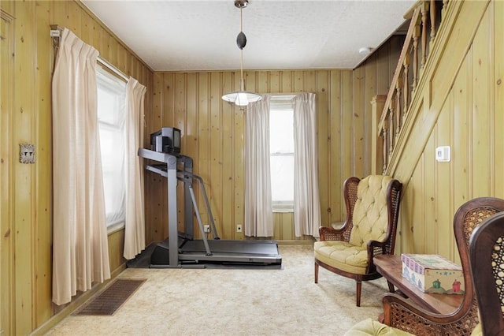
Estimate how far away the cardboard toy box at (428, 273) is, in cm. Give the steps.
Edge pixels: (401, 272), (463, 275)
True size ≈ 35.2 cm
Size in the image = √((463 − 401)² + (275 − 272)²) = 62 px
Focal length ≈ 270 px
Distance from the camera = focal length × true size / size in the image = 270 × 35.2 / 62 = 153.3 cm
